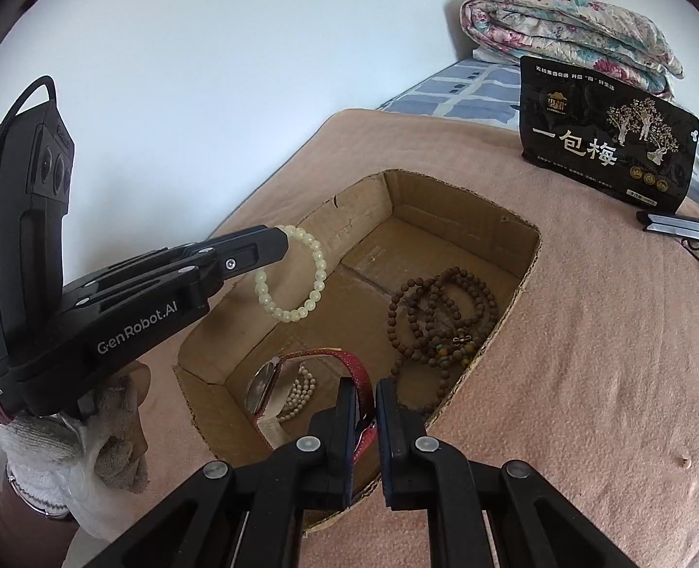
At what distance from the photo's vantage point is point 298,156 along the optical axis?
46.5 cm

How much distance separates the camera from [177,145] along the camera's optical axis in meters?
0.328

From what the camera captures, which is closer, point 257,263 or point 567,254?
point 257,263

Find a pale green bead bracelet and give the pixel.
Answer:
(291, 273)

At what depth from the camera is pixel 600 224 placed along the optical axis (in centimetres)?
24.1

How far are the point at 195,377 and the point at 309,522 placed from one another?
0.497 feet

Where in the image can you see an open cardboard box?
[528,261]

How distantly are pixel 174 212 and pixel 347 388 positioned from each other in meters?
0.382

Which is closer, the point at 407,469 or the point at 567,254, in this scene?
the point at 407,469

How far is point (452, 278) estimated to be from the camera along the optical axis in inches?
9.36

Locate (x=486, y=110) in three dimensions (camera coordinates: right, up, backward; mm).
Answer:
(256, 339, -463)

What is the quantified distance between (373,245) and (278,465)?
24.8 centimetres

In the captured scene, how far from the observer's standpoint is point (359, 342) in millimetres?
235

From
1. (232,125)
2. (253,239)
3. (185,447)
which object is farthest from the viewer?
(232,125)

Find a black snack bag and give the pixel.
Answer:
[606, 133]

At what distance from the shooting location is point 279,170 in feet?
1.493

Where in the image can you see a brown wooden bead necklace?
(446, 310)

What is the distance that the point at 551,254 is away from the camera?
239 millimetres

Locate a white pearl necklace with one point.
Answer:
(299, 393)

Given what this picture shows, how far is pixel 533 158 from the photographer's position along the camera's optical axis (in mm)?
325

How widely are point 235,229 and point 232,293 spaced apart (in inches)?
7.50

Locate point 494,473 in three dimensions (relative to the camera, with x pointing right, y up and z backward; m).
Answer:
(0.038, -0.049, -0.060)
